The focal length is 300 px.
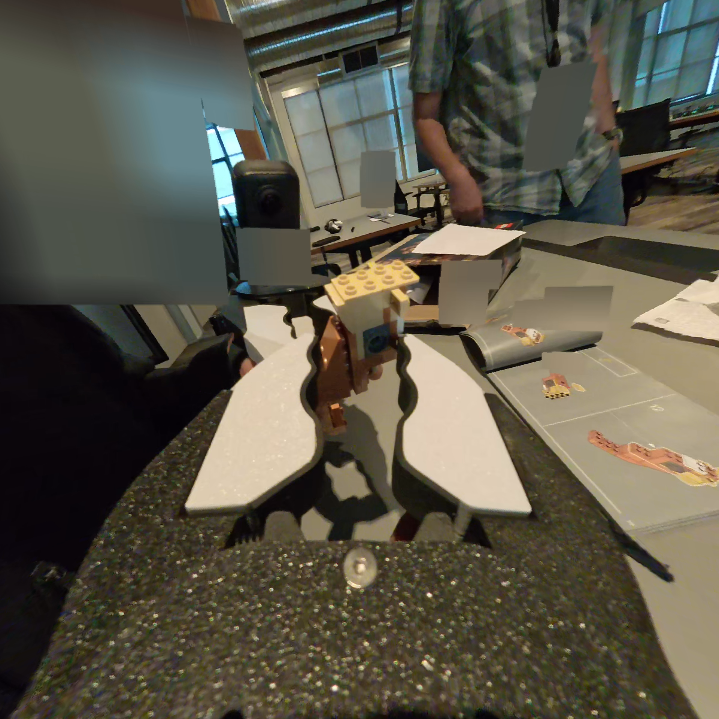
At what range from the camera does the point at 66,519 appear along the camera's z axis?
186mm

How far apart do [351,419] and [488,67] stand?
911 millimetres

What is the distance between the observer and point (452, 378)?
99 millimetres

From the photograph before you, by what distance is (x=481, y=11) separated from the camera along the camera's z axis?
0.667 meters

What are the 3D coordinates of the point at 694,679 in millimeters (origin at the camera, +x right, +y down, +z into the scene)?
(148, 141, 133)

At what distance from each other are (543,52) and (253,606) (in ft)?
3.463

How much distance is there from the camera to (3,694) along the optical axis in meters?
0.130

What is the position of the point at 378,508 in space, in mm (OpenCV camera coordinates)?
(15, 118, 238)

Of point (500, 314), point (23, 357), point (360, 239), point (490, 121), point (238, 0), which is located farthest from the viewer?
point (238, 0)

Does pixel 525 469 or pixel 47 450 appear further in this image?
pixel 47 450

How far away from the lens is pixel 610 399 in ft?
0.882

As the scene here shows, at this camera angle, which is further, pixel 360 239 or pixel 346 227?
pixel 346 227

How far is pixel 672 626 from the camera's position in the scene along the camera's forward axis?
0.148 meters

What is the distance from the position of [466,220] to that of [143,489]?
0.952 metres

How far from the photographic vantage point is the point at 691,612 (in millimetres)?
150

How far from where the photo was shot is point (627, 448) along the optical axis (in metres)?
0.227

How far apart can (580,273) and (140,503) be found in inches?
25.15

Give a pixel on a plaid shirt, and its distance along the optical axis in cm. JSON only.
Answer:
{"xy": [506, 97], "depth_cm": 73.7}
